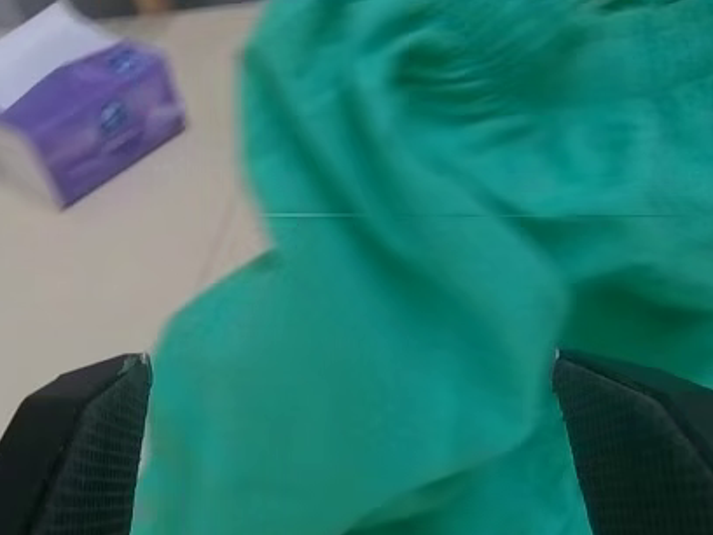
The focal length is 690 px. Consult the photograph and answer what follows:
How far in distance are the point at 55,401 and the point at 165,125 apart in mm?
450

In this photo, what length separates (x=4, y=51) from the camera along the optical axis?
473 mm

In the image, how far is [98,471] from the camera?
76mm

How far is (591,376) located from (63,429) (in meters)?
0.068

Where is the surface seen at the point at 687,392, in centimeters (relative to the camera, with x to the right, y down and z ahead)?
(3.8, 1.4, 8.1)

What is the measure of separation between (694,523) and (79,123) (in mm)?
455

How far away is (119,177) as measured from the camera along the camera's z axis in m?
0.481

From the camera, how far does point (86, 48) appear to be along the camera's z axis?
0.491 metres

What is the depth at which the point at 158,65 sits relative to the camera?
481 millimetres

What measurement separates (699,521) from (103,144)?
46.0cm

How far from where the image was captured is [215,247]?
403 millimetres

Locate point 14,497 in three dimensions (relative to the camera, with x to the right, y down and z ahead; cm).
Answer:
(-3.2, 2.2, 6.2)

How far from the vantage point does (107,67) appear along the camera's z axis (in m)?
0.471

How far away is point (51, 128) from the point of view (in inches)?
17.27

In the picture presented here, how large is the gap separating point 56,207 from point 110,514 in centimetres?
42.1

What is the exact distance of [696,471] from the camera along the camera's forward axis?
0.071 m

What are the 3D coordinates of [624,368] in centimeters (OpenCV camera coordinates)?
(3.5, 1.3, 9.2)
